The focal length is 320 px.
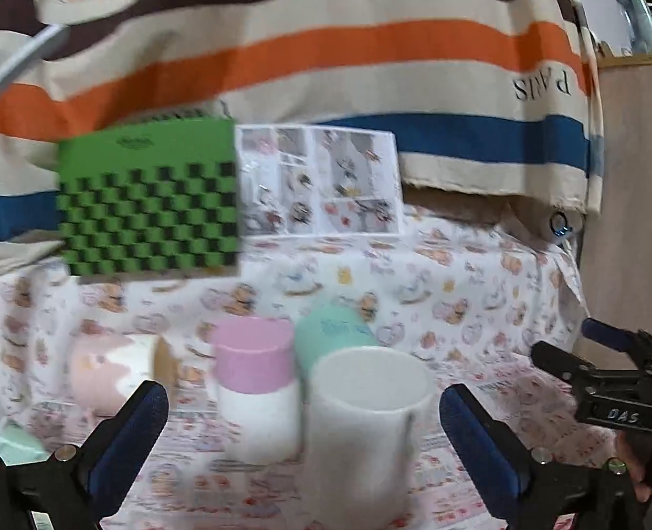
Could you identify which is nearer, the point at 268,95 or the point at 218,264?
the point at 218,264

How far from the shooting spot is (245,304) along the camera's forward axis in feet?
1.01

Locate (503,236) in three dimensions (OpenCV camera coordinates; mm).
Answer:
(279, -49, 452)

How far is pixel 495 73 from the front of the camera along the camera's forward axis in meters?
0.34

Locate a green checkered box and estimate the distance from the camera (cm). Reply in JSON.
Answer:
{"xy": [151, 203], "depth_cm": 24.2}

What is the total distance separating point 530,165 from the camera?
38.2 centimetres

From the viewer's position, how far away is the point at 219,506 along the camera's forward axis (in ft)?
0.57

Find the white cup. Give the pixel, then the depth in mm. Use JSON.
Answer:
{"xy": [364, 434], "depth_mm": 144}

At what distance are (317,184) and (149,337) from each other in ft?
0.89

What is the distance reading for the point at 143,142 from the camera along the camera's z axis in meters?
0.23

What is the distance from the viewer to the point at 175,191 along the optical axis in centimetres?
24.5

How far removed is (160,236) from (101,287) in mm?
88

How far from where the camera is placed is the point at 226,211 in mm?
263

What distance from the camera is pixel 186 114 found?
347 millimetres

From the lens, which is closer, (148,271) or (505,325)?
(148,271)

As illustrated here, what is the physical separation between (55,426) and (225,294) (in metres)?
0.23

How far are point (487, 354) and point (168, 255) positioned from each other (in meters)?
0.43

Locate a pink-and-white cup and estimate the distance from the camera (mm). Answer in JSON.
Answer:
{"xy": [257, 387], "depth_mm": 210}

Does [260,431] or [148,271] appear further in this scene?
[148,271]

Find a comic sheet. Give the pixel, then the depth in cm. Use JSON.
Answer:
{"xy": [319, 182], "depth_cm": 41.1}

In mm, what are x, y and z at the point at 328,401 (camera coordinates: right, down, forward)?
(2, 68, 152)
